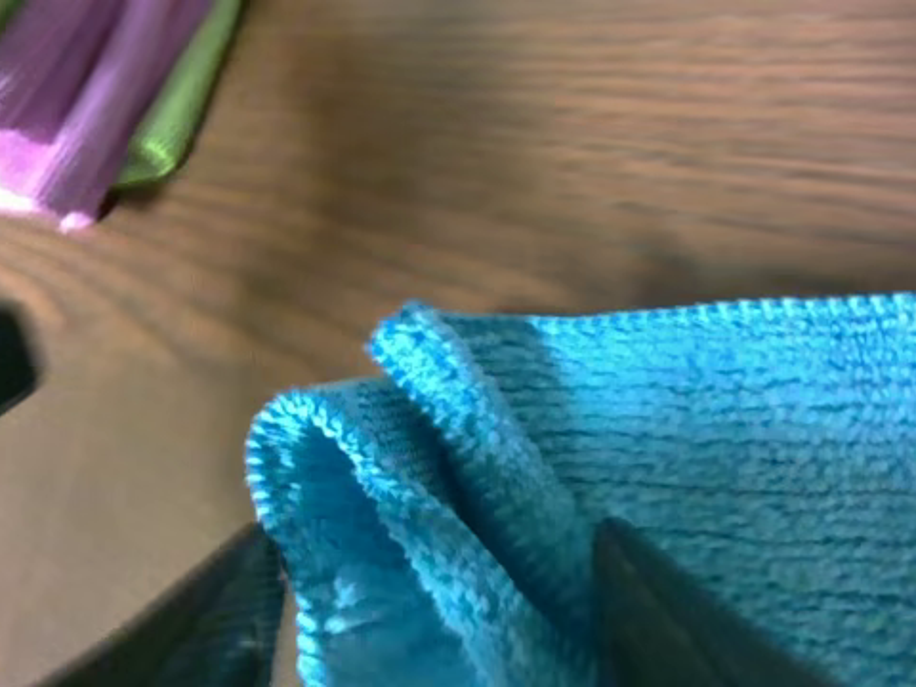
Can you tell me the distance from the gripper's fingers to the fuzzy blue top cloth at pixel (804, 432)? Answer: 0.082 meters.
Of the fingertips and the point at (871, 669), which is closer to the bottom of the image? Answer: The point at (871, 669).
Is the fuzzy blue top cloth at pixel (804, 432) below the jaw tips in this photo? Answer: No.
